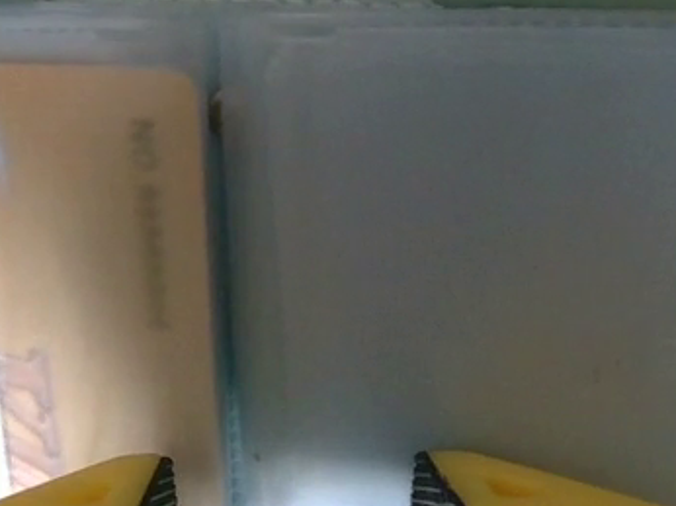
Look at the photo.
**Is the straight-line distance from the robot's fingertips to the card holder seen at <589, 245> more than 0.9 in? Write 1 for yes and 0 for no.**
1

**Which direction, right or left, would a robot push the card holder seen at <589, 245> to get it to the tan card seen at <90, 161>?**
left

